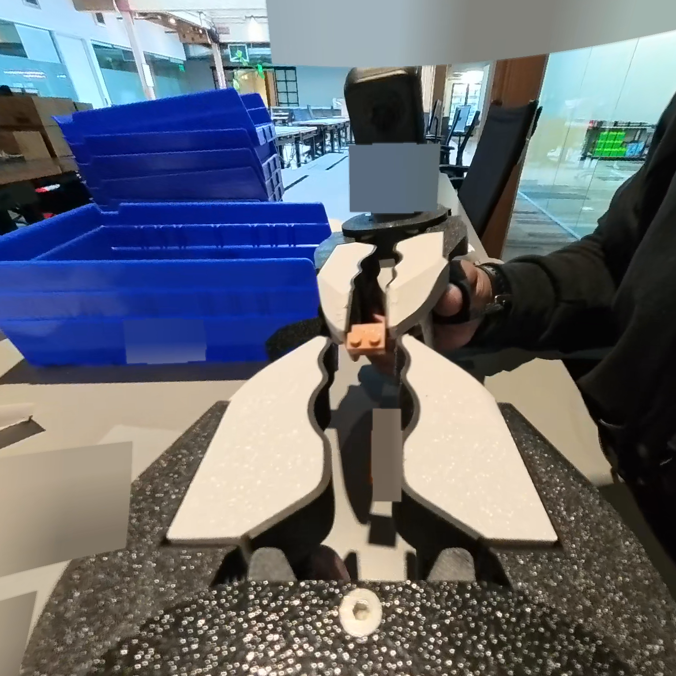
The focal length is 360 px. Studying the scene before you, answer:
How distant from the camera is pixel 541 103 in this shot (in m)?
4.421

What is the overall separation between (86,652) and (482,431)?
0.258ft

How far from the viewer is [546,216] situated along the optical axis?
12.909 feet

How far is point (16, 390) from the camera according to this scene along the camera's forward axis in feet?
1.060

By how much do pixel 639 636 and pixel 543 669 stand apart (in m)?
0.018

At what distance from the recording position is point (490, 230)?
5.216ft

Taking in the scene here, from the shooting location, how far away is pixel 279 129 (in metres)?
5.342

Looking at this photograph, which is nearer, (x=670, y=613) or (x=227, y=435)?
(x=670, y=613)

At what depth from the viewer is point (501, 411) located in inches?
3.40

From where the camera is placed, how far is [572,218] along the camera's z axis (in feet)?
11.642

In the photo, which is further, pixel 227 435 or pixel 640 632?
pixel 227 435

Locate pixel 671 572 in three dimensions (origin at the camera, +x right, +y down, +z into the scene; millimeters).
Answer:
(174, 123, 161)

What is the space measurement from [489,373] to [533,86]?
1522 mm

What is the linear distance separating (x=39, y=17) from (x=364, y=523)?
8240 mm

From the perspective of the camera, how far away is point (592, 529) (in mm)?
57

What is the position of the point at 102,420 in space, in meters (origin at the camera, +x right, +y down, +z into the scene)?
(-0.180, 0.066, 0.285)

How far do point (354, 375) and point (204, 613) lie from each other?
27.7 centimetres

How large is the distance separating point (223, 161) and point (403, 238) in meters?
0.491

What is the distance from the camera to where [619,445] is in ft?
0.750

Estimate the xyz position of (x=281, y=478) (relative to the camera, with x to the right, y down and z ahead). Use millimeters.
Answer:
(-11, 29, 71)
